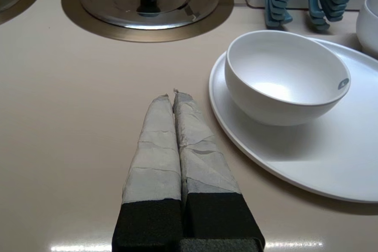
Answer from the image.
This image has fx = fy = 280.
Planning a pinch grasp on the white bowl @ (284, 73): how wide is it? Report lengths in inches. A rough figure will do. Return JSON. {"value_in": 5}
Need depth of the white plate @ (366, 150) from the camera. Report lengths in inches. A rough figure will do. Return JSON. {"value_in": 11}
